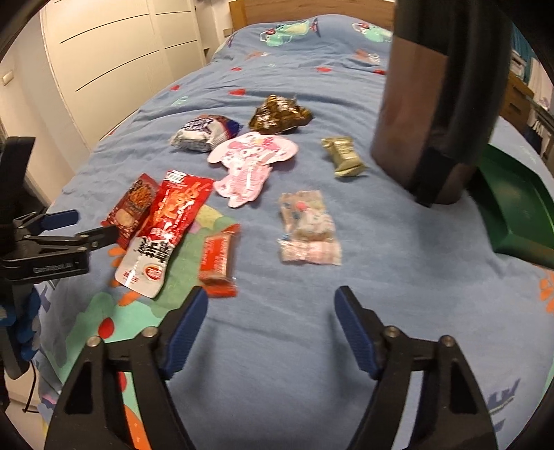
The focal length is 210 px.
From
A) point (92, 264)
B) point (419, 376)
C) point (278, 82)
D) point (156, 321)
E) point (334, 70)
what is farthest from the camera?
point (334, 70)

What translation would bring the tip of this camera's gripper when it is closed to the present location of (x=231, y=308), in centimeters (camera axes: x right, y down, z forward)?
(-3.0, 1.9, 1.6)

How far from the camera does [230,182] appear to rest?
0.216 metres

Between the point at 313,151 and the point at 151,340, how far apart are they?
0.774 feet

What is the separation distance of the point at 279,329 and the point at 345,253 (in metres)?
0.075

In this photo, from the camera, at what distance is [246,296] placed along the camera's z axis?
5.88 inches

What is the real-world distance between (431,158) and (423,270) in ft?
0.337

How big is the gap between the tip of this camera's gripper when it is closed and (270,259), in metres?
0.038

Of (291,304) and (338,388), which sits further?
(291,304)

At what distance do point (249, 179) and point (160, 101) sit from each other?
0.560m

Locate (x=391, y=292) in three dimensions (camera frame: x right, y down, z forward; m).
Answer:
(0.087, 0.044, 0.133)

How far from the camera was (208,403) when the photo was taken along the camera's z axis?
0.104 m

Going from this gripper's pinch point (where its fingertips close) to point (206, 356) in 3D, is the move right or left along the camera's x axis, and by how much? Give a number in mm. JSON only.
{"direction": "left", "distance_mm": 46}

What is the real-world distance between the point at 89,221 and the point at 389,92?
42.3cm

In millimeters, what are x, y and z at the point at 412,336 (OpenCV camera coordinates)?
(98, 73, 111)

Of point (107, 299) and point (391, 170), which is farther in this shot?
point (391, 170)

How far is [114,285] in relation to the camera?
0.167 meters

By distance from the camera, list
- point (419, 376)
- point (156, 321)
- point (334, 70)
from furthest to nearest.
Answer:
point (334, 70)
point (156, 321)
point (419, 376)

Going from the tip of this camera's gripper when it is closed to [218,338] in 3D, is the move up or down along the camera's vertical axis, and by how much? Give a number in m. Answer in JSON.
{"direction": "down", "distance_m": 0.038}

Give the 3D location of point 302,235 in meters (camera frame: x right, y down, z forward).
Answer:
(0.024, 0.003, 0.161)

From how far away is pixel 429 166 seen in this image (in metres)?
0.154

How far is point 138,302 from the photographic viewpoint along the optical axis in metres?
0.156

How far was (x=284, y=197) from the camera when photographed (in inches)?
7.14

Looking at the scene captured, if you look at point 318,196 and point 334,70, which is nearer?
point 318,196

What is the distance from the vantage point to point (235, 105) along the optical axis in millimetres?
349

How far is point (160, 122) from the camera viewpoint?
0.356 metres

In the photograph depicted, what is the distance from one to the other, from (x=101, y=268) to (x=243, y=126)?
0.273 meters
